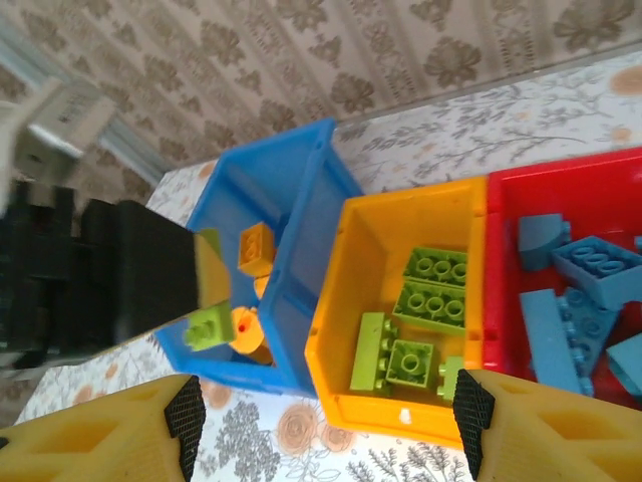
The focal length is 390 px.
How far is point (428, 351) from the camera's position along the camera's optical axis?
0.299m

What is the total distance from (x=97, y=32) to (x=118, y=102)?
0.146m

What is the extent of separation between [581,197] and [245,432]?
0.339 m

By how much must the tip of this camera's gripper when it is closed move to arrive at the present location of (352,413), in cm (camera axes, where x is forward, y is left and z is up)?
(18.7, -1.9, -8.8)

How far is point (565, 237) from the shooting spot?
0.287 m

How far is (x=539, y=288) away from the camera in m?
0.290

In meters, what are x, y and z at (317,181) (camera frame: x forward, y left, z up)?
(0.349, 0.006, 0.053)

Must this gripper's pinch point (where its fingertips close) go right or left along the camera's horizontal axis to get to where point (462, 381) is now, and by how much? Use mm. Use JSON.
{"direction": "right", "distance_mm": 31}

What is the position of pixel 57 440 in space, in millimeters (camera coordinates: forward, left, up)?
(65, 45, -34)

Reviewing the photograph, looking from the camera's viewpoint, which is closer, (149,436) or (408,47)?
(149,436)

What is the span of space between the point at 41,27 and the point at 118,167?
0.263 meters

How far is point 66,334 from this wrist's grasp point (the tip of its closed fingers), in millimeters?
101

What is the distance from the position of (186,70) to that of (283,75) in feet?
0.540

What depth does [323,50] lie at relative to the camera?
0.508 m

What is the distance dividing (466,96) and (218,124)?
1.402 feet

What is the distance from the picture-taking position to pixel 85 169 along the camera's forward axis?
0.744 m

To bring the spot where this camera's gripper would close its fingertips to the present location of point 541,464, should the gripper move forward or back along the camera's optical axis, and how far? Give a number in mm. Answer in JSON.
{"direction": "back", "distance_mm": 34}

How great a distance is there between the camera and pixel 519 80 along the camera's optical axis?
0.429 m

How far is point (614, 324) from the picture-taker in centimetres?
24.4

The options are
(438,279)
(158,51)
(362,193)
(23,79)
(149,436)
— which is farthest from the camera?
(23,79)

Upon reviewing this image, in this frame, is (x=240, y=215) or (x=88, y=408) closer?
(x=88, y=408)

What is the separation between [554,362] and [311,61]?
46.3 centimetres

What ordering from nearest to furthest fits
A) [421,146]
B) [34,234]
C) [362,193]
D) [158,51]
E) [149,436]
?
[149,436], [34,234], [362,193], [421,146], [158,51]

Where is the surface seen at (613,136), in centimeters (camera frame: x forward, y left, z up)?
(33.5, -25.1, 9.0)

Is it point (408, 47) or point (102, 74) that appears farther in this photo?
point (102, 74)

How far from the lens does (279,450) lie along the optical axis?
335mm

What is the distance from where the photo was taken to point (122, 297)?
15.1cm
